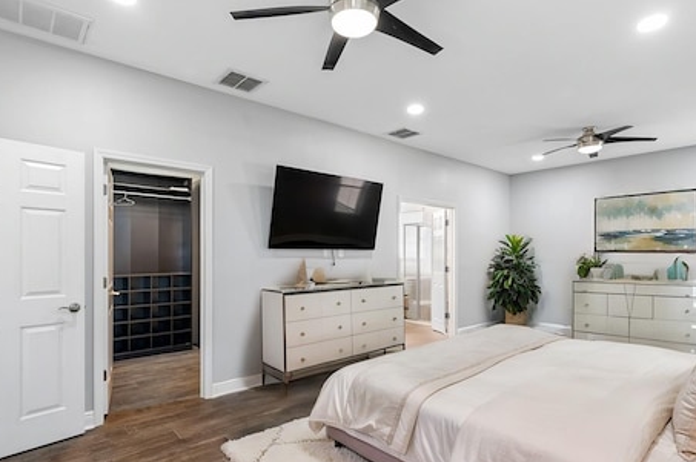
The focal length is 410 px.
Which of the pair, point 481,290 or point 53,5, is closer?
point 53,5

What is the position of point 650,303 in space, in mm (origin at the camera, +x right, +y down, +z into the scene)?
(4033, 973, 5272)

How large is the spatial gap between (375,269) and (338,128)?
1800 millimetres

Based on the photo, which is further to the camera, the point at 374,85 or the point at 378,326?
the point at 378,326

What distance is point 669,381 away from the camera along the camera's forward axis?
218cm

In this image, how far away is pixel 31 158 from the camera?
9.42ft

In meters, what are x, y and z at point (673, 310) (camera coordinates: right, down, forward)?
(4.19, 1.04, 5.08)

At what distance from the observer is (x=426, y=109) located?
439cm

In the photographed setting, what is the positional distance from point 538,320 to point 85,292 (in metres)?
6.61

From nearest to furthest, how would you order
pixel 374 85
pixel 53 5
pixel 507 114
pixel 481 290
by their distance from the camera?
pixel 53 5, pixel 374 85, pixel 507 114, pixel 481 290

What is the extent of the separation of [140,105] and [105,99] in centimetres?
26

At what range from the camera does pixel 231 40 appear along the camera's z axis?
309 centimetres

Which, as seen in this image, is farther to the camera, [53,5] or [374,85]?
[374,85]

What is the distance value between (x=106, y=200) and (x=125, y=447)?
1.87 meters

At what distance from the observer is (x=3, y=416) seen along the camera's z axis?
8.66 ft

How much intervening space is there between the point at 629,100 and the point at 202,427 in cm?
483

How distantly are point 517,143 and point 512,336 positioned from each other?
3.19m

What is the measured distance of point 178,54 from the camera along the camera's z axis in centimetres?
329

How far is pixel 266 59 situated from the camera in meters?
3.36

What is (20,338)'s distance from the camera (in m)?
2.75

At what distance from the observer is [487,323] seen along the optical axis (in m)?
6.96

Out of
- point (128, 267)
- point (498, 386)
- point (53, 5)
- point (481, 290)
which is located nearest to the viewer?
point (498, 386)

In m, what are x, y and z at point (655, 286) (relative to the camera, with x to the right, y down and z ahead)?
(4.06, 0.74, 5.24)
